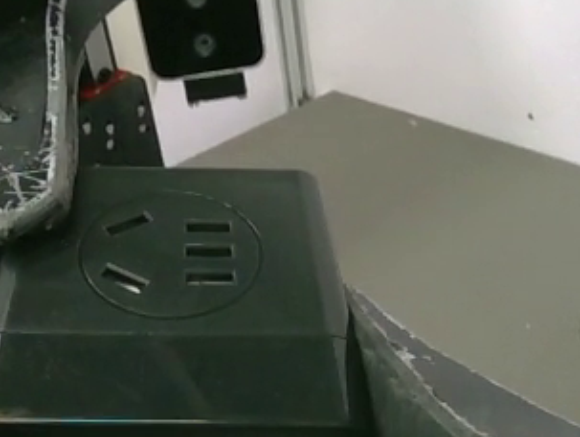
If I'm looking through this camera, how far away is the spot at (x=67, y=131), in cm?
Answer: 14.4 centimetres
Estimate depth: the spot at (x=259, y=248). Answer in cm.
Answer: 12.7 centimetres
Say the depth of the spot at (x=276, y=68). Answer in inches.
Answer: 40.1 inches
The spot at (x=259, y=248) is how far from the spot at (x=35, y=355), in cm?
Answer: 4.1 centimetres
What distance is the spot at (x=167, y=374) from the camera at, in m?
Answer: 0.107 metres
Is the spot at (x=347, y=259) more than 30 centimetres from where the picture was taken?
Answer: yes
